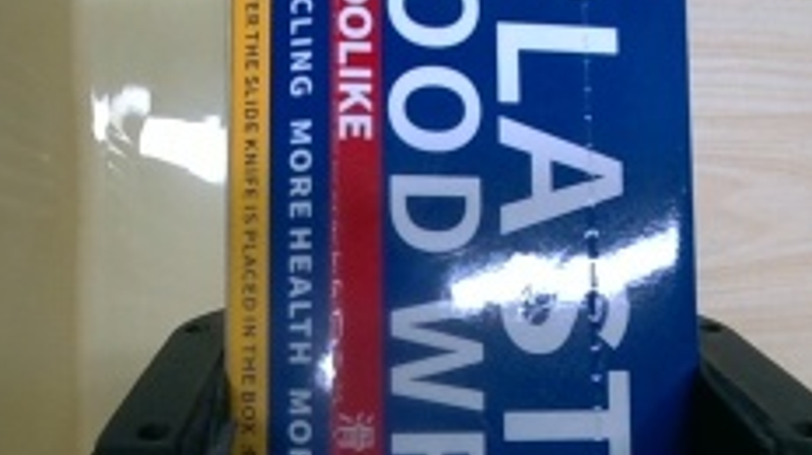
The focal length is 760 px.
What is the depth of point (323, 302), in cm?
8.5
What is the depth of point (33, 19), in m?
0.266
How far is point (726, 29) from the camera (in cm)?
34.7
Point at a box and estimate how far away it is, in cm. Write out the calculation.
Pixel: (460, 299)
Opposite edges: (232, 315), (694, 315)
Span in pixels = 694 − 232 = 462 px
Real span ≈ 5.3 cm
Depth = focal length × real span ÷ span in pixels = 760 × 5.3 ÷ 462 = 8.7 cm
